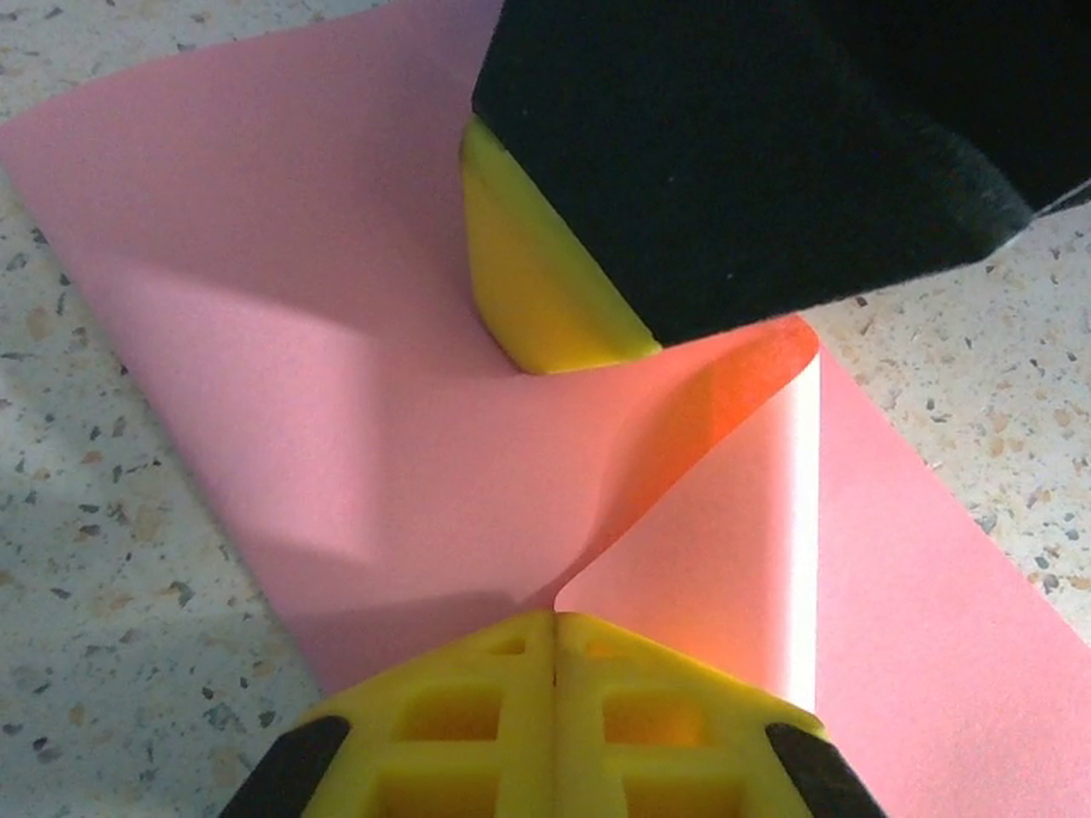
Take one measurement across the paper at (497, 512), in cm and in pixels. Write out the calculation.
True span ≈ 7.7 cm
Edge pixels: (317, 670), (684, 349)
Apparent span = sqrt((684 - 317)^2 + (670 - 349)^2) = 488 px
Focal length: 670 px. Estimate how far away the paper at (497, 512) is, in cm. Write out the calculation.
Distance = focal length * true span / apparent span = 670 * 7.7 / 488 = 10.6 cm
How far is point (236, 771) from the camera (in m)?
0.09
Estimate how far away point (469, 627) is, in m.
0.10
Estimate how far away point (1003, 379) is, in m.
0.12
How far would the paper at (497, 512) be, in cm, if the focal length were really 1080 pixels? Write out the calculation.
Distance = focal length * true span / apparent span = 1080 * 7.7 / 488 = 17.0 cm
